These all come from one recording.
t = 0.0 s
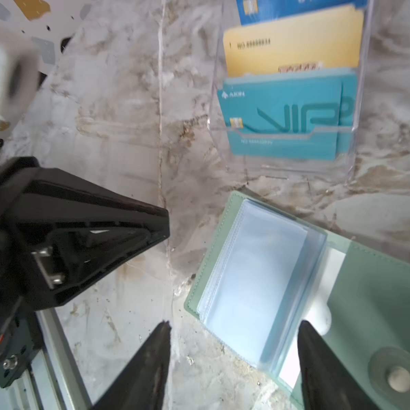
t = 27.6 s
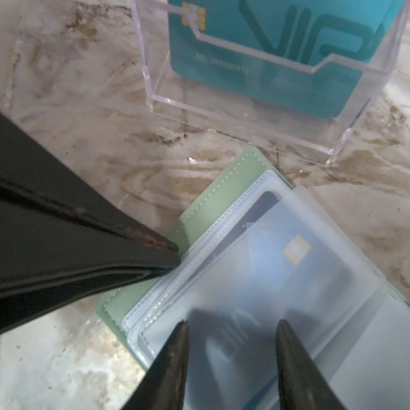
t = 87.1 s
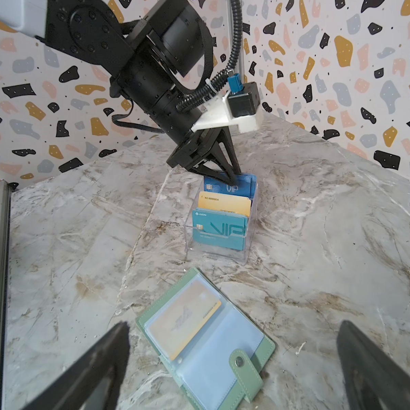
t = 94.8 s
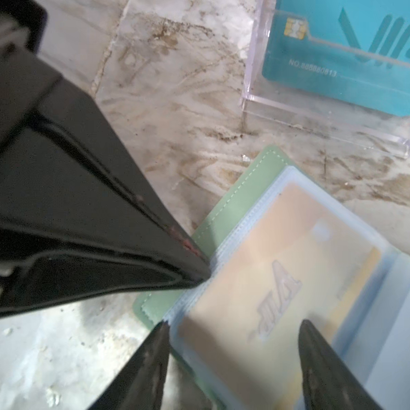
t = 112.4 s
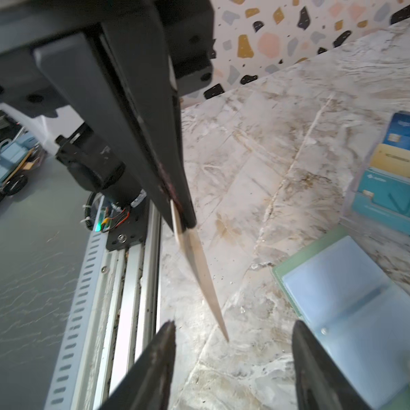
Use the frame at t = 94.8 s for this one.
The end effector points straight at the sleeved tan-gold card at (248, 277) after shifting 0.008 meters to the right and 0.012 meters up.
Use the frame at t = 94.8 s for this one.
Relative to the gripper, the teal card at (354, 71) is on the right.
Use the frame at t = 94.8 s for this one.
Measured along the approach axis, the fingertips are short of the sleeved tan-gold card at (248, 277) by 0.018 meters.
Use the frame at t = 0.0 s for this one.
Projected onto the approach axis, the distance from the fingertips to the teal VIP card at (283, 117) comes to 0.110 meters.
